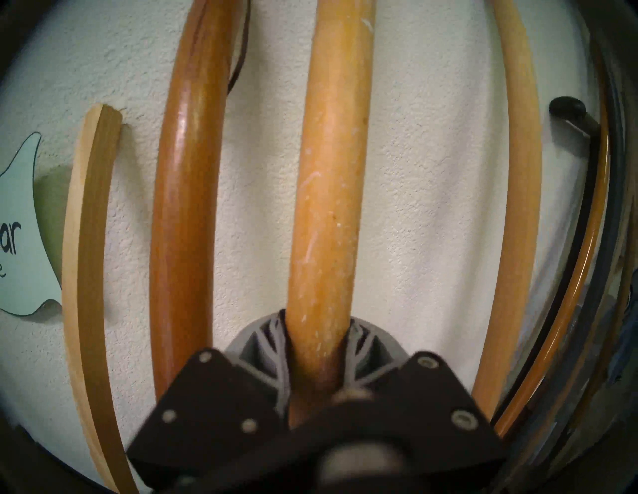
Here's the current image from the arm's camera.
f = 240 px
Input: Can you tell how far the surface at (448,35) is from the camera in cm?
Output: 19.6
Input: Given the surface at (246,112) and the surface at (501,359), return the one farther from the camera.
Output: surface at (501,359)
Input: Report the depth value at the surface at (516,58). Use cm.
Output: 16.9
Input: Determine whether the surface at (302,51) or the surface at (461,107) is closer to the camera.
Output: surface at (302,51)
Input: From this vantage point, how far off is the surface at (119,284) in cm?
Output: 18.4
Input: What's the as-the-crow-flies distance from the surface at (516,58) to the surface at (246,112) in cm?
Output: 24.7
